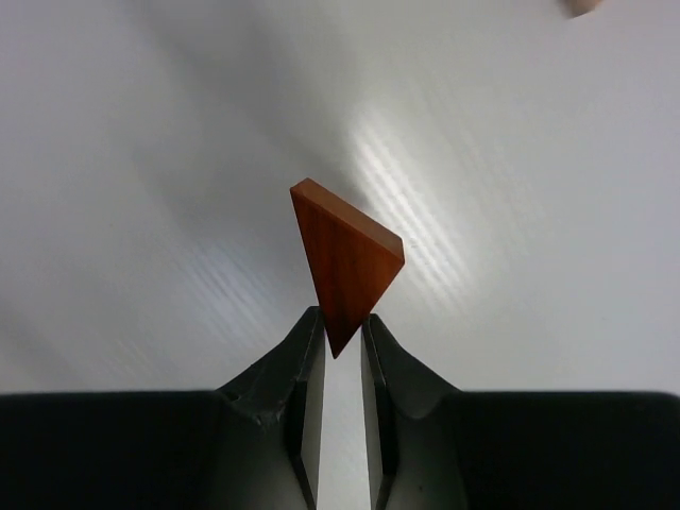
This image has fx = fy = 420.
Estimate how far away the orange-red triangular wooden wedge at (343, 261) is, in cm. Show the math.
Physical size ≈ 2.9 cm
Opposite edges: (311, 270), (402, 247)
Apparent size = √((402 − 311)² + (270 − 247)²) = 94 px
Distance from the camera = focal length × physical size ÷ apparent size = 420 × 2.9 ÷ 94 = 13.0 cm
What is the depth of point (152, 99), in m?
0.166
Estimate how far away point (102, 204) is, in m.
0.178
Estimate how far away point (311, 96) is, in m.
0.170
